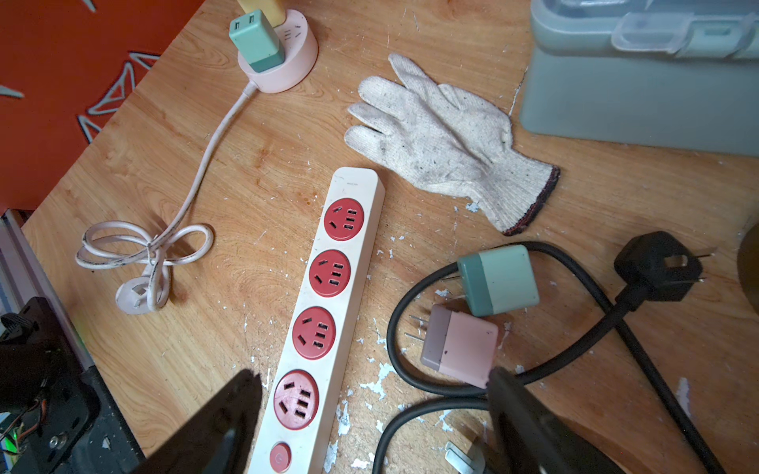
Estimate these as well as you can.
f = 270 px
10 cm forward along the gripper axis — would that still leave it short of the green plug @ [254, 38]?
yep
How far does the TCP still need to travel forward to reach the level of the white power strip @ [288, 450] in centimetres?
Roughly 4.1 cm ahead of the tips.
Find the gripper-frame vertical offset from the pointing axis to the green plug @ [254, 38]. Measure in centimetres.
The green plug @ [254, 38] is 13.4 cm up.
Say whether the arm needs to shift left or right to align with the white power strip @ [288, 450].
It's left for the white power strip @ [288, 450].
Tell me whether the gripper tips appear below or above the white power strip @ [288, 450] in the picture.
In the picture, the gripper tips are above the white power strip @ [288, 450].
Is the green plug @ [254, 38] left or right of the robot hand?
left
